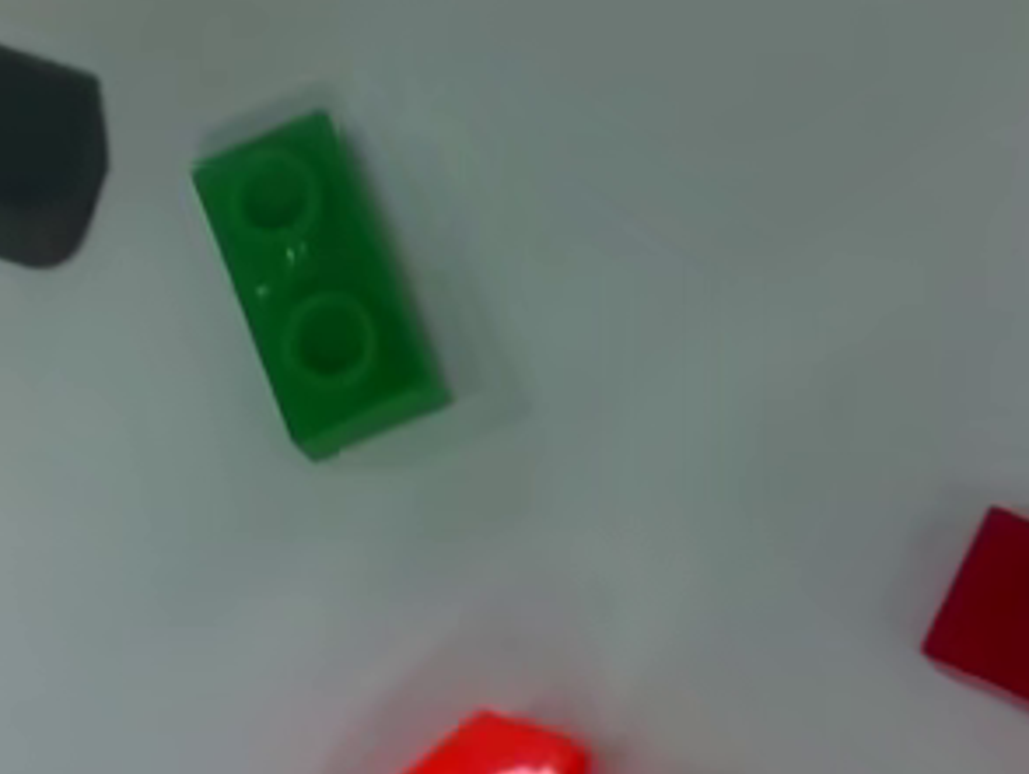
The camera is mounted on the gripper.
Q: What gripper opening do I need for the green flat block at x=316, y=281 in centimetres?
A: 1.6 cm
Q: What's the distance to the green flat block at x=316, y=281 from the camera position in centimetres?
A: 21.0 cm
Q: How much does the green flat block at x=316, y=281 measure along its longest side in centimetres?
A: 3.3 cm
